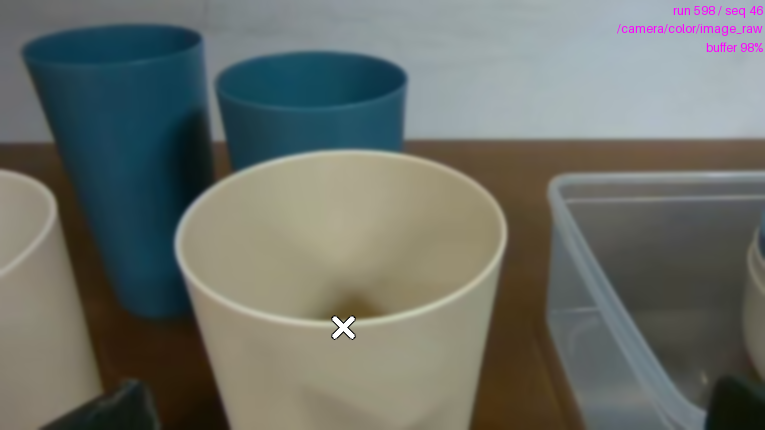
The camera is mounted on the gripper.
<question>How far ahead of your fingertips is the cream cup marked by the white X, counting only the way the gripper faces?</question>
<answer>Roughly 0.036 meters</answer>
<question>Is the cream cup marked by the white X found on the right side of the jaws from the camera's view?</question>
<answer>No</answer>
